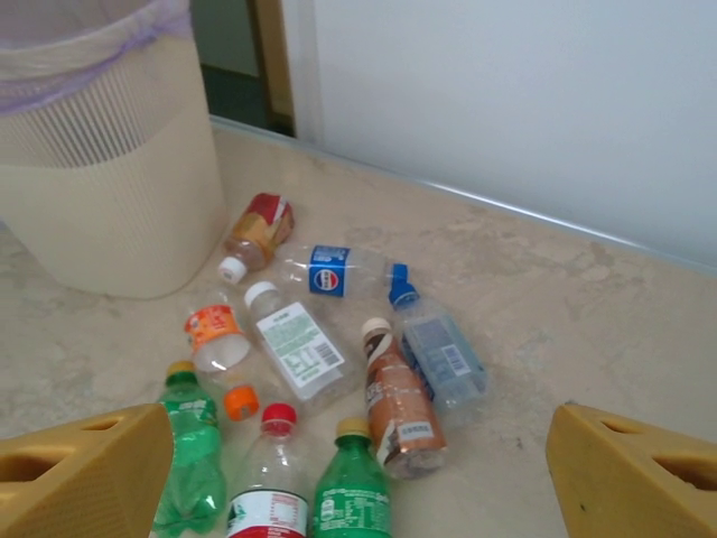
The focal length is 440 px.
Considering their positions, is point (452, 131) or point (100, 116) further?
point (452, 131)

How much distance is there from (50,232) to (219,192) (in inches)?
7.77

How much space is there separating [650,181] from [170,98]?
0.620 m

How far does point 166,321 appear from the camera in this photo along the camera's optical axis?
52.0 cm

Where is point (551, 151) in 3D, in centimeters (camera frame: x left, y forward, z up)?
(-29.2, 65.4, 17.0)

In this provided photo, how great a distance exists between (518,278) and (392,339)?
20.5cm

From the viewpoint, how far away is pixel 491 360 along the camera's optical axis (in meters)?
0.478

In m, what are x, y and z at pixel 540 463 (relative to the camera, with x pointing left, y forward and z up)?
(-0.169, 0.401, -0.181)

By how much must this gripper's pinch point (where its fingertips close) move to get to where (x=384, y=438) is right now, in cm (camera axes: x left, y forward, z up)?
(-2.3, 27.3, -11.0)

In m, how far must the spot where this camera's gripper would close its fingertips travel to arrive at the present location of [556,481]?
0.043

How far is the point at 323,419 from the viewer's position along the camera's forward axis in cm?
43.3

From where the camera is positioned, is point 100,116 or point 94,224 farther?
point 94,224

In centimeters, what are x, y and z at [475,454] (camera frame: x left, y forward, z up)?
(-11.1, 40.8, -17.5)

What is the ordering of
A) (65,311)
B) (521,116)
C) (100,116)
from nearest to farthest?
(100,116) → (65,311) → (521,116)

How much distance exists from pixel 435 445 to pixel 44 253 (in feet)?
1.543

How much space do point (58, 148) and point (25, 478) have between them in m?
0.381

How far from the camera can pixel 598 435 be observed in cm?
7.6

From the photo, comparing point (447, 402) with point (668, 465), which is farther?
point (447, 402)

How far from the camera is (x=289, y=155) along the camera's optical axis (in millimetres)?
771

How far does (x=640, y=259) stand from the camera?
581 mm

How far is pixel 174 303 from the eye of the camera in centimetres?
53.9

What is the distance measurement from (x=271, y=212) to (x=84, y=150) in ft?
0.755

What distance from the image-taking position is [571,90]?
23.13 inches

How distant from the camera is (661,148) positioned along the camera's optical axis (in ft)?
1.892

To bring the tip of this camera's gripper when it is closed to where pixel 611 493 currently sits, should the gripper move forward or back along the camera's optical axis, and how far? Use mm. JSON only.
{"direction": "back", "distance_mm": 22}

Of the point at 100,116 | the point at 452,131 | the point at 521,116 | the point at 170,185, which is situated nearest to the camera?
the point at 100,116

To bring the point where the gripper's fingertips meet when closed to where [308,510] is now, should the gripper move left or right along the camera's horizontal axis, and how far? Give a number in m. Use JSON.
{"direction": "left", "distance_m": 0.038}
